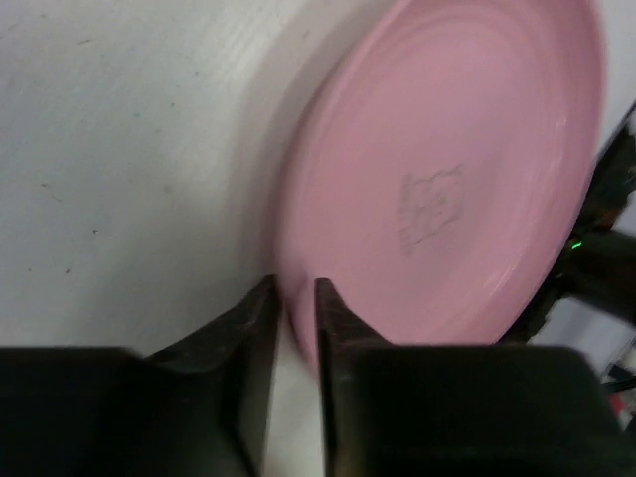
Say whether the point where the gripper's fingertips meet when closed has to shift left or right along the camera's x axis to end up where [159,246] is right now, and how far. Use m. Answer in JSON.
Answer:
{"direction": "left", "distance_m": 0.043}

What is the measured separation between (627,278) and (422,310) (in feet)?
0.503

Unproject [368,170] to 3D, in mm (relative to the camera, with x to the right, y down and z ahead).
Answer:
(23, -29, 159)

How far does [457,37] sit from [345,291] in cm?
11.8

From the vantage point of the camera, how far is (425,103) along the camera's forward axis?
0.540 feet

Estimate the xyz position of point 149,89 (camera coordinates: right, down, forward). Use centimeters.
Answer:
(-4.4, -4.1, 10.5)

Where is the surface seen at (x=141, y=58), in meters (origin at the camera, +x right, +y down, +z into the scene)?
(-0.044, -0.048, 0.101)

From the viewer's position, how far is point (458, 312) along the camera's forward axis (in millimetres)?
245

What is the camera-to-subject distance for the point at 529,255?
0.272 metres

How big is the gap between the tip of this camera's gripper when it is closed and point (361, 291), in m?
0.047

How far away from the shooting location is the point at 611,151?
11.47 inches

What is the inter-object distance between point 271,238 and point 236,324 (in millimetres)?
57

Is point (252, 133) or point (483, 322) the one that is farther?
point (483, 322)

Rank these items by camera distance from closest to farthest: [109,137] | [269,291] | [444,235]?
[109,137] → [269,291] → [444,235]

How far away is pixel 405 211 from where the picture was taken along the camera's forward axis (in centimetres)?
18.3

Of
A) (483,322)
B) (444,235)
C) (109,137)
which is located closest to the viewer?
(109,137)

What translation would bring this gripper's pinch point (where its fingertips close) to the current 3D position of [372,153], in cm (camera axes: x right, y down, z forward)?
(3.0, -5.2, 0.7)

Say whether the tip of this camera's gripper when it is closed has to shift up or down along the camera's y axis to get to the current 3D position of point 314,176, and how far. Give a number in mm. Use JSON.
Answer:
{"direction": "up", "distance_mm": 41}

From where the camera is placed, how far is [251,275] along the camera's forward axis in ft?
0.487

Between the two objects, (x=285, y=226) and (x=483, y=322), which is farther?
(x=483, y=322)

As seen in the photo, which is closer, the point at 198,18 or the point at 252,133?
the point at 198,18

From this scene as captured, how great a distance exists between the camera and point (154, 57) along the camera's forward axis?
10.3 centimetres

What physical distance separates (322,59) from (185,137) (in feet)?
0.175

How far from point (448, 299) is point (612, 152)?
0.611 ft

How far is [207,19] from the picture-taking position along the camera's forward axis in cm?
10.6

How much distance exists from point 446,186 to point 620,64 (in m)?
0.169

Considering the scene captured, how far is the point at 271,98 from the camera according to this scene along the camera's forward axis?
0.412ft
